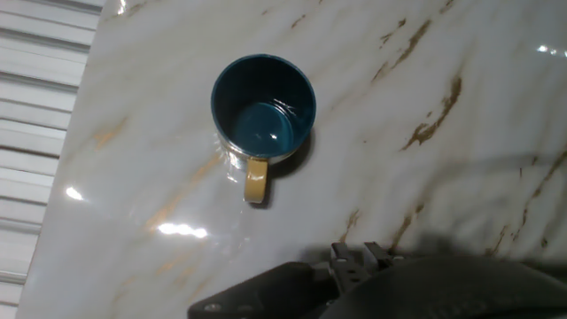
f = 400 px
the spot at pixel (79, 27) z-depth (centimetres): 41
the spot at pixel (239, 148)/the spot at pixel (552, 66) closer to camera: spot at pixel (239, 148)
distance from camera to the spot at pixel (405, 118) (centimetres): 44
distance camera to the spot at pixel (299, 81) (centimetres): 33
